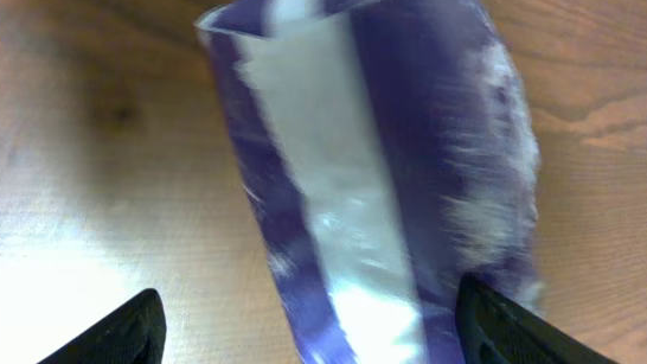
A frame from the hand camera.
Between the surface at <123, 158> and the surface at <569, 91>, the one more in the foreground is the surface at <123, 158>.
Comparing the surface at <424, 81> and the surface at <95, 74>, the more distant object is the surface at <95, 74>.
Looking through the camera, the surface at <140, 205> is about 145 mm away.
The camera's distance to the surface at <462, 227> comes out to 89 mm.
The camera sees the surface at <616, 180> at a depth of 314 mm.
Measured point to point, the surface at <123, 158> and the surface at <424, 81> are 112 mm apart.
